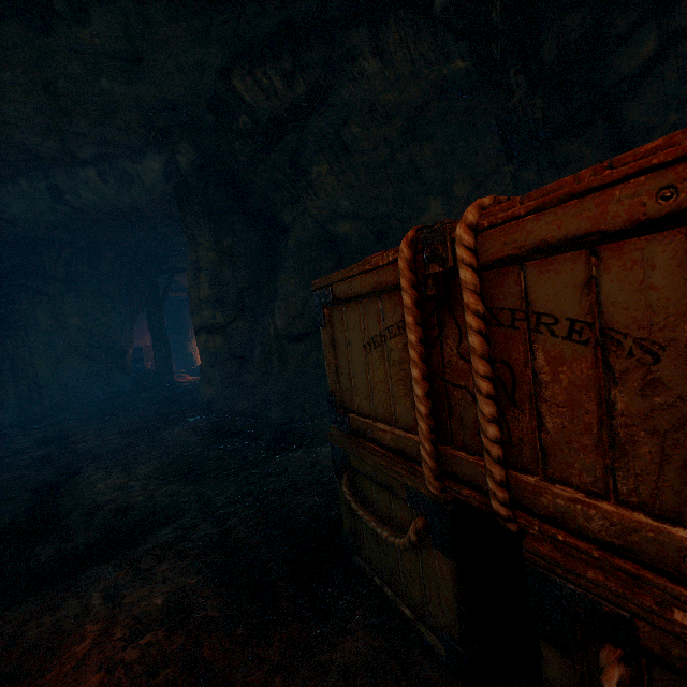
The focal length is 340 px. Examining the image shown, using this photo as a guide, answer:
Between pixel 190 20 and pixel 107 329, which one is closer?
pixel 190 20

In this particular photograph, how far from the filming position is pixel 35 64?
4363 mm

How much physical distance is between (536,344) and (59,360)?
11863 millimetres

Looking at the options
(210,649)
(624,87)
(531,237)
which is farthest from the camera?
(624,87)

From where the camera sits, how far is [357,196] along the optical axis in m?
5.86

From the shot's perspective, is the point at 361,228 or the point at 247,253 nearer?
the point at 361,228

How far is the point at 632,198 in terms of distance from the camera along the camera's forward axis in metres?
0.65

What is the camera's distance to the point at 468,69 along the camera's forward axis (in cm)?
406

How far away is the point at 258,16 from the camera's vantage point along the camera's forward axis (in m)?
4.07

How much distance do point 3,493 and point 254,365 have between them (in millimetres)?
3691

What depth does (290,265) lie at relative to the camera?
626 centimetres

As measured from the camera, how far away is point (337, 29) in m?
4.28

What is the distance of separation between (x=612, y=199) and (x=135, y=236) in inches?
427

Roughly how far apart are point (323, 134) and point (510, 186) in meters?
2.88

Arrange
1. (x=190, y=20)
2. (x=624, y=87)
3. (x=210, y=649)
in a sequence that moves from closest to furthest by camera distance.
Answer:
(x=210, y=649) < (x=624, y=87) < (x=190, y=20)

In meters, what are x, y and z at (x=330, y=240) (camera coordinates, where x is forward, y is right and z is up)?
(6.50, -0.25, 1.94)

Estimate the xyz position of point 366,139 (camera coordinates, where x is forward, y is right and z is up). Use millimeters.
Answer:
(5180, 348, 3084)

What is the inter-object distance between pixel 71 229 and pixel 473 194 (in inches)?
354

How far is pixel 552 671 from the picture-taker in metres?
0.93

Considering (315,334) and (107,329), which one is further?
(107,329)

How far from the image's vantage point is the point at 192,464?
4059mm

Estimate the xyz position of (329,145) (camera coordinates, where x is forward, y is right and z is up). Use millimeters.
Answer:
(5434, -229, 3133)

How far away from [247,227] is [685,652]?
23.7 feet
